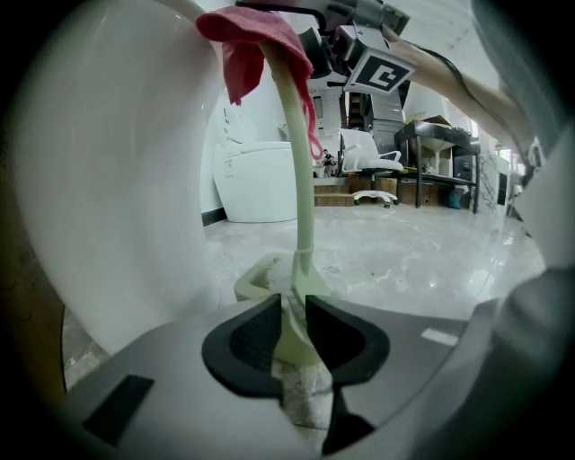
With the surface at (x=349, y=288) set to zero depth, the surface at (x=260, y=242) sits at 10.9 inches.
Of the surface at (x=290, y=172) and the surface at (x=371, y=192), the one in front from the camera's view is the surface at (x=290, y=172).
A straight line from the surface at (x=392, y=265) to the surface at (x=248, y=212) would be 29.2 inches long.
